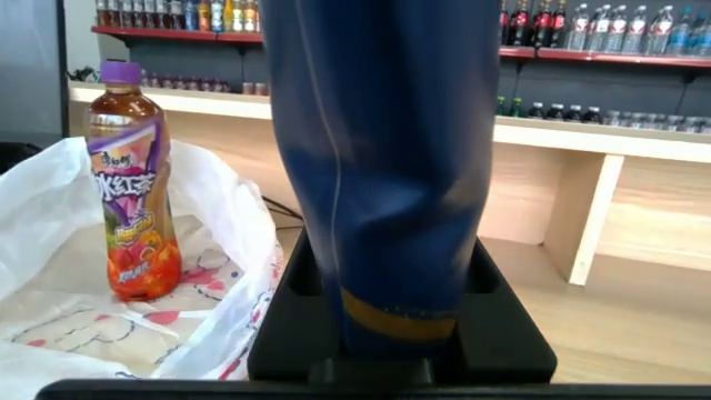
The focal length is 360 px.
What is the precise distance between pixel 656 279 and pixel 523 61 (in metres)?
1.718

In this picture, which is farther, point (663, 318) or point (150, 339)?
point (663, 318)

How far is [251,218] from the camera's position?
14.83 inches

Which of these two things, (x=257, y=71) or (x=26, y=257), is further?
(x=257, y=71)

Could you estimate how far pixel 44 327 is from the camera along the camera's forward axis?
312mm

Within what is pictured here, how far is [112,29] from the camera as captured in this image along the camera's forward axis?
176.9 cm

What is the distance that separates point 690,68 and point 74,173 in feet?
7.805

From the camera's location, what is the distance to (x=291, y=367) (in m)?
0.064

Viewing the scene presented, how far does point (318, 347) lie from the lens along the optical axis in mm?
68

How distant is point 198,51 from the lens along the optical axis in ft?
5.988

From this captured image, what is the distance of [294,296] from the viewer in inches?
3.13

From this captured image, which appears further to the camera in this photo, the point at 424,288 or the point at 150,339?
the point at 150,339

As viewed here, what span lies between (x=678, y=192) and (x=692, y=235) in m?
0.065

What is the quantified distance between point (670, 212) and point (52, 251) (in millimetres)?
715

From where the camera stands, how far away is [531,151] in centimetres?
48.9

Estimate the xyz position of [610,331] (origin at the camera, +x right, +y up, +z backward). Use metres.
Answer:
(0.251, -0.131, -0.360)

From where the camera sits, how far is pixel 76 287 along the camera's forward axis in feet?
1.187

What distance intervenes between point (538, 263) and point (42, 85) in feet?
2.335

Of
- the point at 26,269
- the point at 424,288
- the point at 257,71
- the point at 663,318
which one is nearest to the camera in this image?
the point at 424,288

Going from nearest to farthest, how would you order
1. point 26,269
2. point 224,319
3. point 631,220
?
point 224,319 < point 26,269 < point 631,220

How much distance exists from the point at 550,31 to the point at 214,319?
2058 mm

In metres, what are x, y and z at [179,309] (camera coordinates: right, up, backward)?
(-0.167, -0.104, -0.344)

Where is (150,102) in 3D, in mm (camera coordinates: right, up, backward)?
(-183, 86, -324)
